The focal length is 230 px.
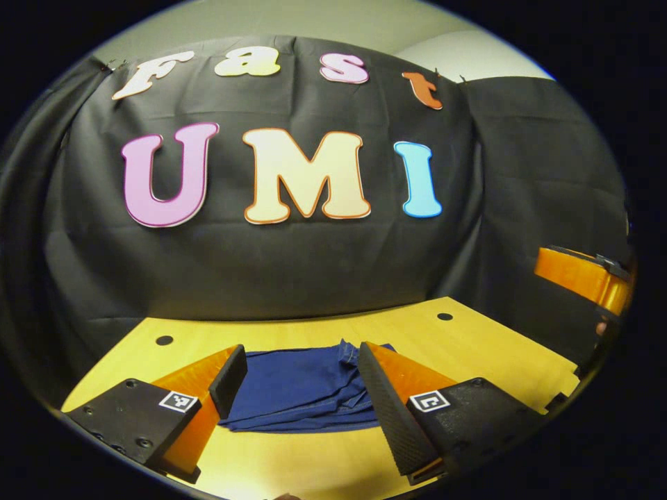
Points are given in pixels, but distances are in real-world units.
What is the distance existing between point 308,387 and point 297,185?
517 mm

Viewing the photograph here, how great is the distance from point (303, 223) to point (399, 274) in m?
0.358

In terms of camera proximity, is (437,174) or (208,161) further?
(437,174)

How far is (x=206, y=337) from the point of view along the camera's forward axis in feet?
1.602

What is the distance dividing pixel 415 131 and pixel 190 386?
2.776ft

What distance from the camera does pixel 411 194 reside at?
2.131 feet

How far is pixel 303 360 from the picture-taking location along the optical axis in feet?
1.347

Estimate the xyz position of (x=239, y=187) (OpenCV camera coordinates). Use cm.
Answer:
(-22.8, -17.7, 49.3)

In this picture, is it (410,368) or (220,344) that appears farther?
(220,344)

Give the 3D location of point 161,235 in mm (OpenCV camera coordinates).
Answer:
(-446, -48, 454)

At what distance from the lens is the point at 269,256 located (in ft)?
1.823

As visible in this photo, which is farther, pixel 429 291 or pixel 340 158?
pixel 429 291

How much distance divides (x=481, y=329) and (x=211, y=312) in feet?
2.632

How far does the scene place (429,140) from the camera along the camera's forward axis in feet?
2.118

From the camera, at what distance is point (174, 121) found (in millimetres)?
392

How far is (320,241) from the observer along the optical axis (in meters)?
0.592

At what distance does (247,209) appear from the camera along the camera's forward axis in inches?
20.04

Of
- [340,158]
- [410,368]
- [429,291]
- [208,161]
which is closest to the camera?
[410,368]

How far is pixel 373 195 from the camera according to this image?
2.013ft

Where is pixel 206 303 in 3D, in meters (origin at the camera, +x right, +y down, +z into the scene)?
(-0.360, 0.174, 0.543)

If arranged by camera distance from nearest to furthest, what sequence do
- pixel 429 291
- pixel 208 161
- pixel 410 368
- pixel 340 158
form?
1. pixel 410 368
2. pixel 208 161
3. pixel 340 158
4. pixel 429 291

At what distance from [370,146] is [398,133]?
133mm

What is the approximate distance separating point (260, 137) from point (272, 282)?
0.443 m
